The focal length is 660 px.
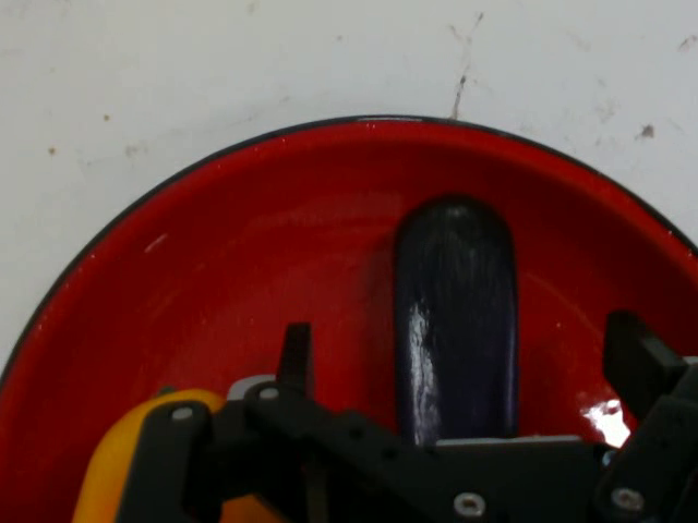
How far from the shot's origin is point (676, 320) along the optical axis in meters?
0.197

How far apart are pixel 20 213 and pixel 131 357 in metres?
0.076

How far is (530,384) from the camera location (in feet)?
0.708

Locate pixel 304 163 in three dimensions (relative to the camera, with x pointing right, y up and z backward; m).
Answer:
(-0.015, 0.033, -0.224)

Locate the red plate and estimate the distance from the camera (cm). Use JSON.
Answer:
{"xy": [219, 262], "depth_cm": 23.2}

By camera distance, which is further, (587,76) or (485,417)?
(587,76)

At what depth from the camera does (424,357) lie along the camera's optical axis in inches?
7.42

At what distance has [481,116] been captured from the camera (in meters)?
0.247

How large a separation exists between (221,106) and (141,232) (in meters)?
0.068

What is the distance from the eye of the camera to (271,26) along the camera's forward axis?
0.267 metres

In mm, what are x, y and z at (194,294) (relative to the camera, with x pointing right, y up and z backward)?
(-54, -12, -230)

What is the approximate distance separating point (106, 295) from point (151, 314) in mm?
17

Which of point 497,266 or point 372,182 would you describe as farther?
point 372,182

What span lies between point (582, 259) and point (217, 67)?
0.157m

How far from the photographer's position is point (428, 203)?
0.679 ft

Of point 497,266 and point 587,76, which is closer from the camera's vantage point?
point 497,266

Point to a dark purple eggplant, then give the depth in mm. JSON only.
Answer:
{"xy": [455, 304], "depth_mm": 191}

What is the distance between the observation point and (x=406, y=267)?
0.199m

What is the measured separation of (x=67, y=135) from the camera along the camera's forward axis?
0.851 ft
